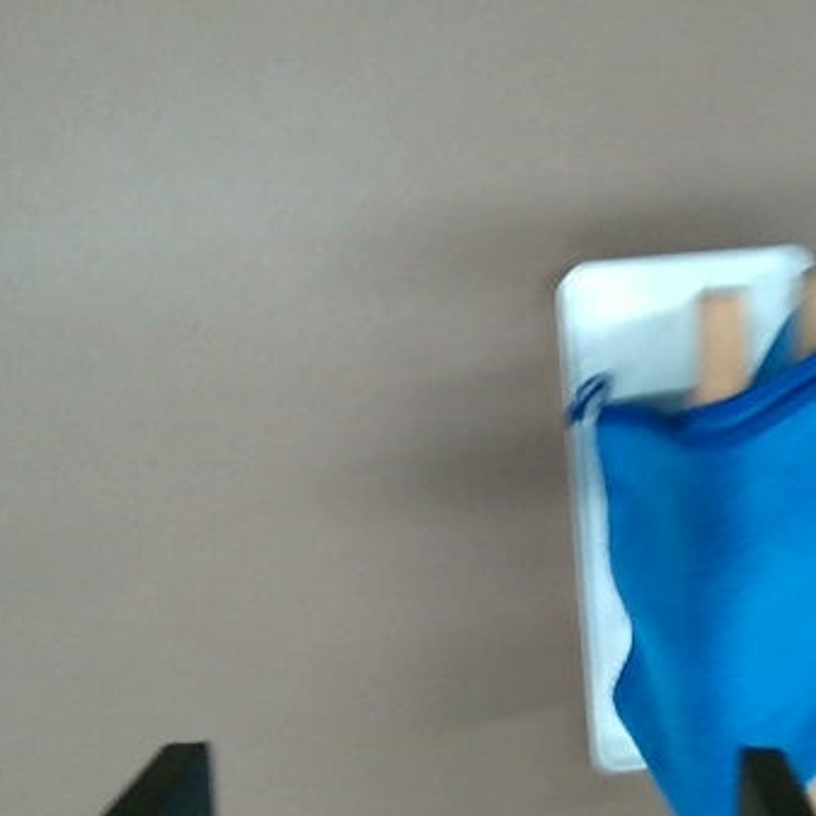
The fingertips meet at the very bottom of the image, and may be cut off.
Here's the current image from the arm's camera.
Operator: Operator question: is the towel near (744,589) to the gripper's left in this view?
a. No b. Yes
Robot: a
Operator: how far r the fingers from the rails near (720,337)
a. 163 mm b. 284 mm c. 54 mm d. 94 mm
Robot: a
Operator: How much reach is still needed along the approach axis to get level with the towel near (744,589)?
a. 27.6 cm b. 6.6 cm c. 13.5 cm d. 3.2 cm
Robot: c
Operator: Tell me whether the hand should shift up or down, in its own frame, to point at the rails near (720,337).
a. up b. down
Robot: a
